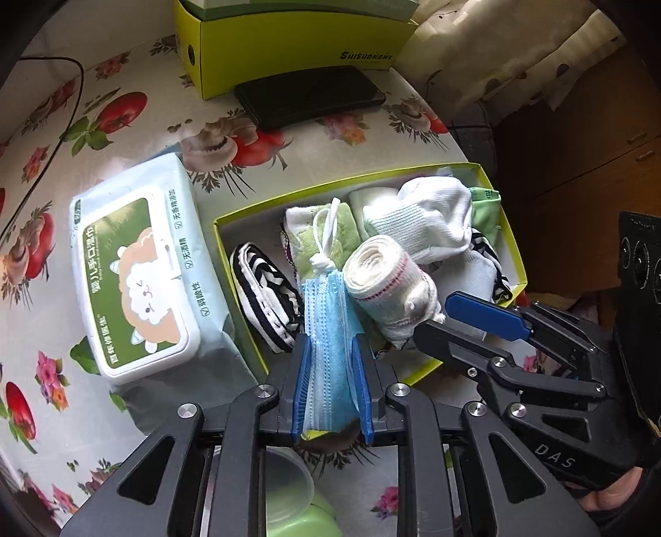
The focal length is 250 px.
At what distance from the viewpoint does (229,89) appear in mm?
196

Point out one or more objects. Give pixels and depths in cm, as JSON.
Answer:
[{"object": "blue face mask", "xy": [329, 326], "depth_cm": 12.4}]

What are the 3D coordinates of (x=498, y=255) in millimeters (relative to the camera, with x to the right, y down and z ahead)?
(205, -26, 258)

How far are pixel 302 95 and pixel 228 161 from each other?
0.108 meters

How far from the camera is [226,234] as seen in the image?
0.155 meters

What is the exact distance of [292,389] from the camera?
8.1 cm

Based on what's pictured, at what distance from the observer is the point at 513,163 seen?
634 mm

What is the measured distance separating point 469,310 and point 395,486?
0.628 ft

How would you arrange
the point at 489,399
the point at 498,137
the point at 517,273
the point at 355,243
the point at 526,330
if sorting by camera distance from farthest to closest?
the point at 498,137 → the point at 517,273 → the point at 355,243 → the point at 526,330 → the point at 489,399

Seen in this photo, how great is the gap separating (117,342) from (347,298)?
4.87 inches

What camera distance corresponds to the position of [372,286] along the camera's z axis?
0.129 metres

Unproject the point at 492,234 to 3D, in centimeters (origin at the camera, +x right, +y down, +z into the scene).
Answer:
(17.4, -4.5, 22.8)

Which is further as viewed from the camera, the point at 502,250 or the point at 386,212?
the point at 502,250

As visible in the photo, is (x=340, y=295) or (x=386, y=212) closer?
(x=340, y=295)

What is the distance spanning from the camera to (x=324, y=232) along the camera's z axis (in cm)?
14.9

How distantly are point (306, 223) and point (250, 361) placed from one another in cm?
8.8

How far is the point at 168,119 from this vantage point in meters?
0.177

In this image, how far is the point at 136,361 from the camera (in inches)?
3.55
